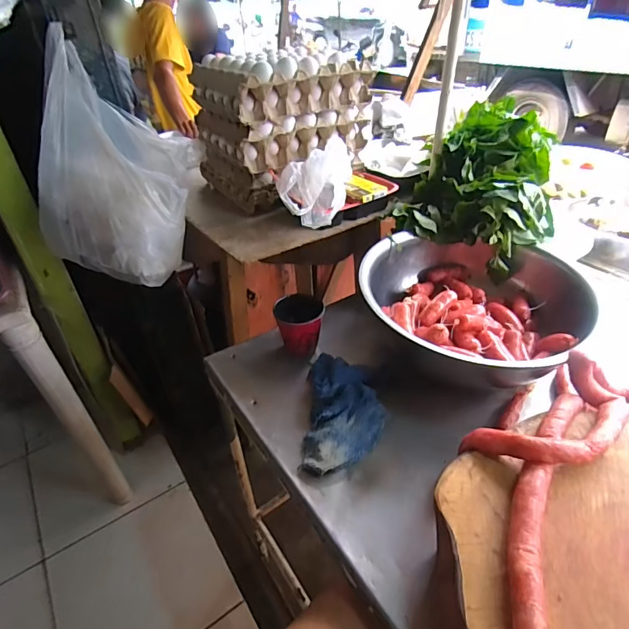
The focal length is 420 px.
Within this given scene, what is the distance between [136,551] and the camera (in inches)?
43.56

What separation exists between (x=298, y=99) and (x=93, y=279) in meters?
0.664

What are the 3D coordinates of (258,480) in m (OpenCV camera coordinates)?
(-0.142, 0.425, 1.089)

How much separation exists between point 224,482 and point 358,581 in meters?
0.952

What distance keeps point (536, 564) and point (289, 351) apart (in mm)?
451

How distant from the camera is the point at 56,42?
0.756 meters

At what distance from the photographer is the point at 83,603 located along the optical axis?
103.0cm

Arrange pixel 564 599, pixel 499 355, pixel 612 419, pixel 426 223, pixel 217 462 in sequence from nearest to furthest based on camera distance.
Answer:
pixel 564 599 → pixel 612 419 → pixel 499 355 → pixel 426 223 → pixel 217 462

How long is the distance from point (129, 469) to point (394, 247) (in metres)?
1.070

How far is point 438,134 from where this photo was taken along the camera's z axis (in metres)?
0.830

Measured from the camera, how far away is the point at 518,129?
80.8 centimetres

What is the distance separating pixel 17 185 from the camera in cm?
88.1

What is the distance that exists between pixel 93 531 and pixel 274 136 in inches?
44.49

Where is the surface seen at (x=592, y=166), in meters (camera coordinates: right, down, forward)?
(0.863, -0.460, 1.321)

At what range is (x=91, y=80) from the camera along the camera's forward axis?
0.834 m

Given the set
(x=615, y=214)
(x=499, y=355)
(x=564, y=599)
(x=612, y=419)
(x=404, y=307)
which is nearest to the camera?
(x=564, y=599)

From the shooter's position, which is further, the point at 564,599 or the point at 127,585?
the point at 127,585

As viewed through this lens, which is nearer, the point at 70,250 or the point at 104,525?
the point at 70,250

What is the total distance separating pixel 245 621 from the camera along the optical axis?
3.279 feet

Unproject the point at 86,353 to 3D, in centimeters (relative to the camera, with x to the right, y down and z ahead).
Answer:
(-61.2, 10.5, 113.9)

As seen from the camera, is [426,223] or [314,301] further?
[426,223]

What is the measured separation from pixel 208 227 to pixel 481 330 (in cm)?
53.6

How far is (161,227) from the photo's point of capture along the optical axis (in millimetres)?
812
